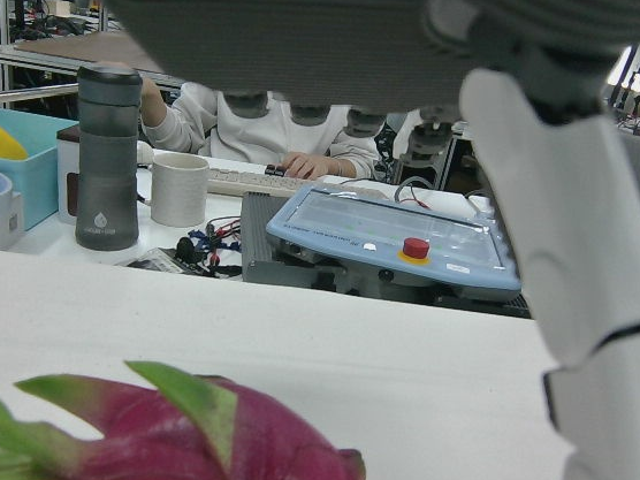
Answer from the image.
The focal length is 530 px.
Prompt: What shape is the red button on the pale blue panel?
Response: Round

Prompt: Estimate the true distance between the point at column 267, row 80 and the keyboard located at column 254, row 177. Roughly is fine. Say it as you would aloud.
Response: Nine hundred thirty-eight millimetres

Prompt: Check whether the distance from the camera to the point at column 288, row 294 is below 310 millimetres.
Response: No

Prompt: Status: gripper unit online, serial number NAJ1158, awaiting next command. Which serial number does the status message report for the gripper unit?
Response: The gripper unit's serial number is NAJ1158.

Prompt: What's the range from the camera to the point at column 500, row 404? Roughly is fine. Say it as you would aloud.
Response: Four hundred seventeen millimetres

Prompt: How far is the keyboard located at column 254, row 177 from where the picture was taken? Roughly is fine. Say it as you would aloud.
Response: One thousand twenty-six millimetres

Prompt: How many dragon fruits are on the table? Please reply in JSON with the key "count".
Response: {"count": 1}

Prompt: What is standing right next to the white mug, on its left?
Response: A dark grey bottle

